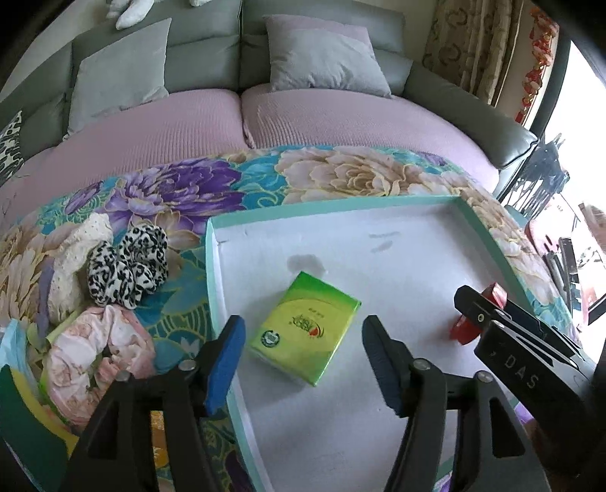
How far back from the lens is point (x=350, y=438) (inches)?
4.7 in, roughly.

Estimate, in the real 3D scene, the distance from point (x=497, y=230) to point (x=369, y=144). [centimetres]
About 26.6 cm, straight-line.

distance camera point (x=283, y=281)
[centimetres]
About 18.0 cm.

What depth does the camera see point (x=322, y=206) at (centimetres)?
Estimated at 19.7 cm.

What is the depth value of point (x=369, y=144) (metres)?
0.374 m or so.

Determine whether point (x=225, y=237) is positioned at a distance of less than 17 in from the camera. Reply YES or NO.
YES

